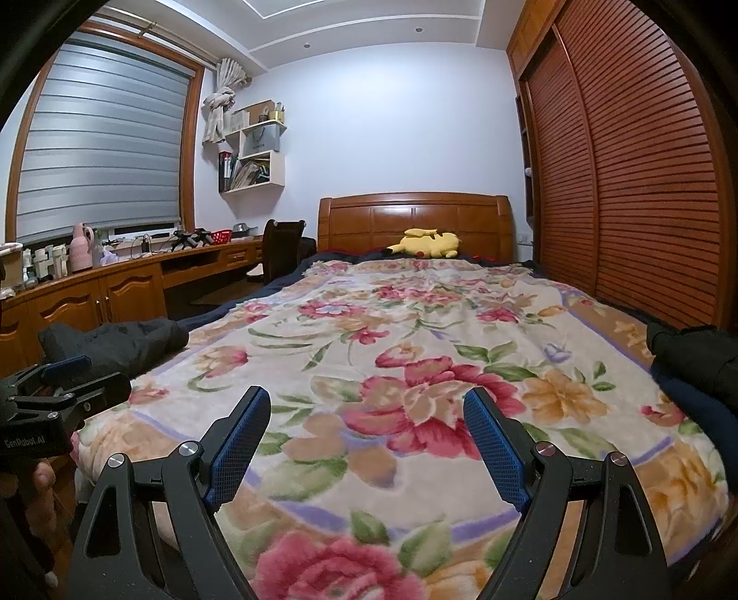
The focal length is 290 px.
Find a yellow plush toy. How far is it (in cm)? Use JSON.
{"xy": [419, 242], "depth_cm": 177.7}
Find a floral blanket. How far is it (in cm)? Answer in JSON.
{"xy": [367, 492], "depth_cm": 21.1}
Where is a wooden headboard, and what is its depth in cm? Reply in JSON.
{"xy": [352, 224], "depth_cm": 201.3}
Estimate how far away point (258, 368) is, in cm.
42.4
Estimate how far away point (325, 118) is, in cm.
188.1
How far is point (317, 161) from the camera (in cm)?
200.1
